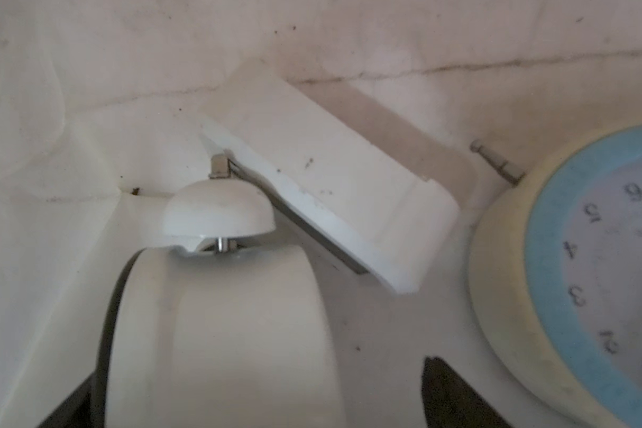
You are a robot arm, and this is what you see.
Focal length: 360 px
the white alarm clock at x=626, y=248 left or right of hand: right
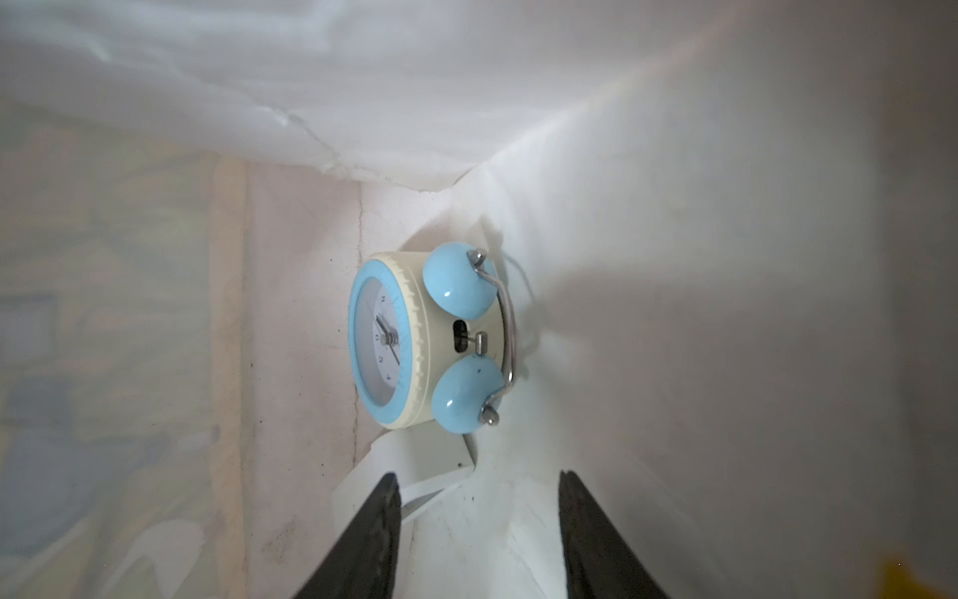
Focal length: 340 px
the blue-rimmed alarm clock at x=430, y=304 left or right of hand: left
